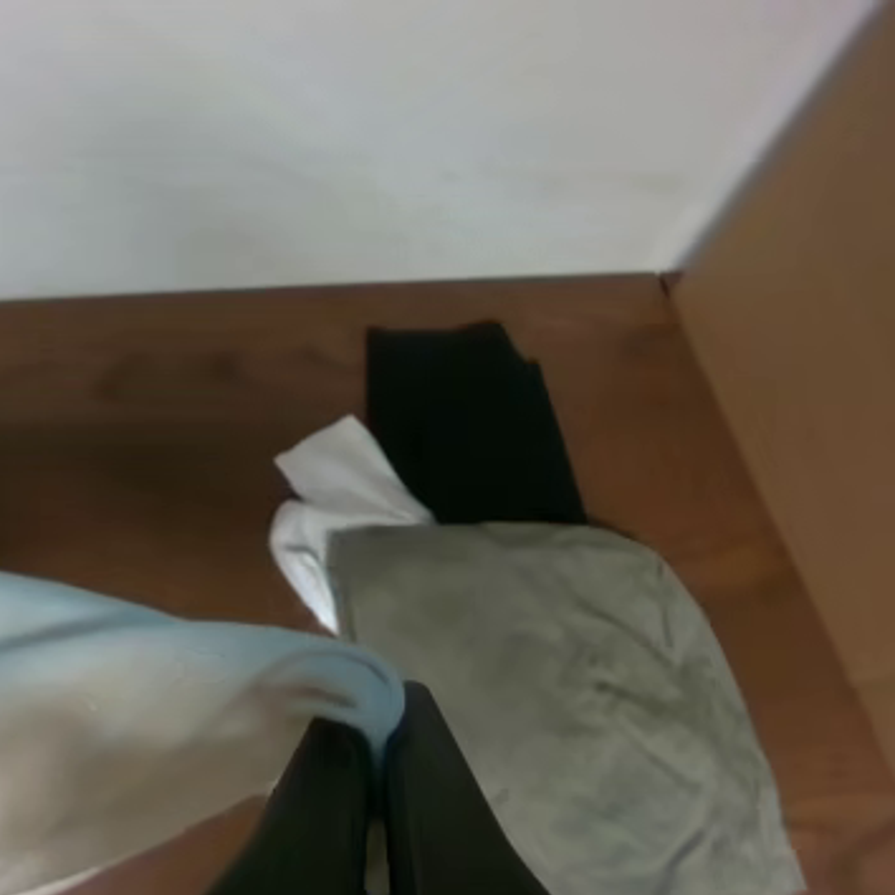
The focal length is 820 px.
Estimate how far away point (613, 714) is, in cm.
53.8
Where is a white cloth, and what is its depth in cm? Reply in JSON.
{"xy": [340, 471], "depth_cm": 64.9}
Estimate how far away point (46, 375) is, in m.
0.651
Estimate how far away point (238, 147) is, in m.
0.595
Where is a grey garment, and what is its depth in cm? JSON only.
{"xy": [534, 618], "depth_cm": 56.5}
